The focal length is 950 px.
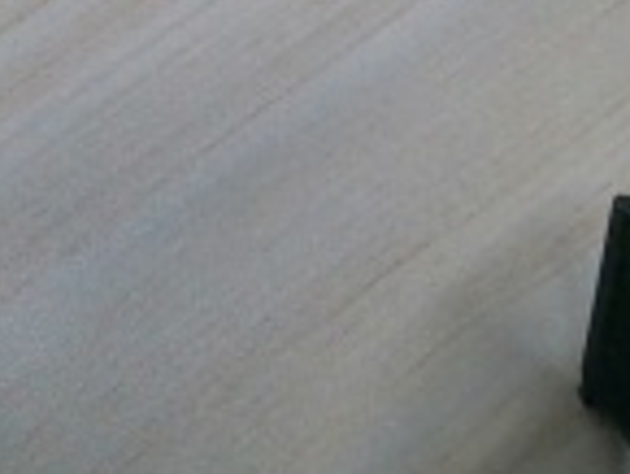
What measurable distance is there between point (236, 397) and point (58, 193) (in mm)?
33

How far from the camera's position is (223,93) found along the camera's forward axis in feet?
0.406

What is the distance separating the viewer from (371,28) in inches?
5.19

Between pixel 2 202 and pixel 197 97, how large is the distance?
0.029 m

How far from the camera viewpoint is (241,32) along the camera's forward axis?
0.128 meters

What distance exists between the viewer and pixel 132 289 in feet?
0.364

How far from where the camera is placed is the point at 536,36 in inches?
5.35

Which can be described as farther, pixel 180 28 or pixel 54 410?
pixel 180 28

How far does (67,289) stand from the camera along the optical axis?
0.109 meters

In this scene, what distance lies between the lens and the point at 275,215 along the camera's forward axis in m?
0.118

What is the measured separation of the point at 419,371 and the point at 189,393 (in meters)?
0.027

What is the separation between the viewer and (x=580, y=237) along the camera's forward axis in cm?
12.4

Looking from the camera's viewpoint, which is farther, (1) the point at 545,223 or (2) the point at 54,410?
(1) the point at 545,223

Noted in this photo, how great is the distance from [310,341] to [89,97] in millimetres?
42

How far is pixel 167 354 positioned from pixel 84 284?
0.042ft

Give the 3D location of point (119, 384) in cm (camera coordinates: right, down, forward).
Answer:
(-2.2, 1.7, 10.6)

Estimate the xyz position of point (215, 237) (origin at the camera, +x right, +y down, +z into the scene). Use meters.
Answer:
(-0.013, 0.000, 0.115)

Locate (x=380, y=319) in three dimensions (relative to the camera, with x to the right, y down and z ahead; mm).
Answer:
(7, 10, 115)

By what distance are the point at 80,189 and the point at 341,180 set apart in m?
0.033

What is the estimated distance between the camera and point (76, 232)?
0.112m
